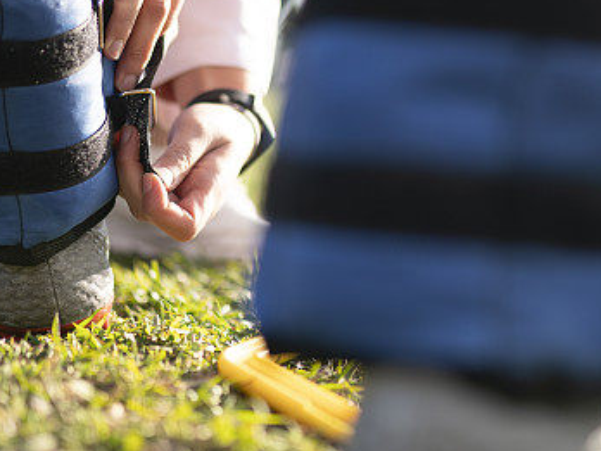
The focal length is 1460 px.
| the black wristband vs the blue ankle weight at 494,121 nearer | blue ankle weight |
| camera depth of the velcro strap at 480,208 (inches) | 19.1 |
